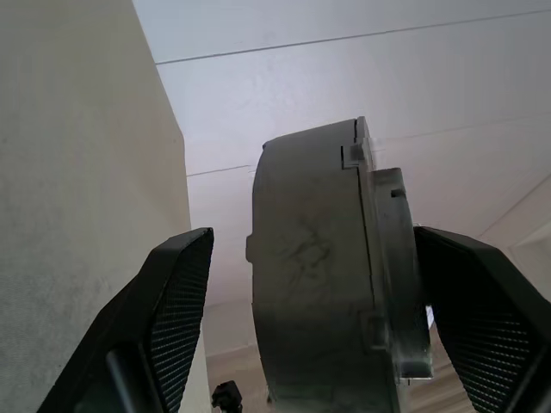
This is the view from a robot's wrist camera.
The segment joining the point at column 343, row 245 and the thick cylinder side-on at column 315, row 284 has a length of 1.2 cm.
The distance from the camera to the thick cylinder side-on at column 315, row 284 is 8.5 cm.
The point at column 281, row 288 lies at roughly 8.6 cm from the camera.
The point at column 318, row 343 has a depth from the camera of 8.2 cm.
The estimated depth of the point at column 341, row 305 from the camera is 8.1 cm.
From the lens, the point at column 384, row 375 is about 7.7 cm away.
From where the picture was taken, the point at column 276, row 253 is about 9.1 cm away.
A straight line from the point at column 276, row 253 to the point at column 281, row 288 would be 1.0 cm long.
